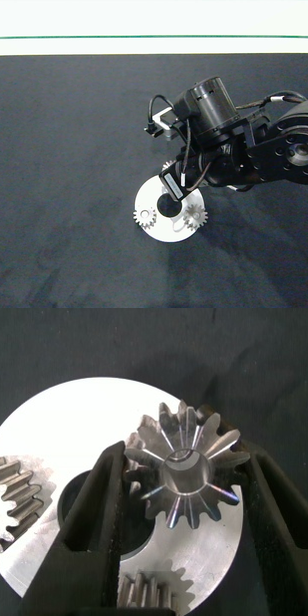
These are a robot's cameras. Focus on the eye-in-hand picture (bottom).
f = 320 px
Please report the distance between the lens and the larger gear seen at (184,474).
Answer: 0.104 meters
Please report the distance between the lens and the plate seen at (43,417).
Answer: 0.154 meters
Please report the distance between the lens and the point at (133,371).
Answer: 0.157 meters
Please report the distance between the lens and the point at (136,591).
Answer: 0.158 meters
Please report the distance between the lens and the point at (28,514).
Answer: 0.149 meters
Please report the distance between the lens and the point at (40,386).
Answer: 0.161 meters
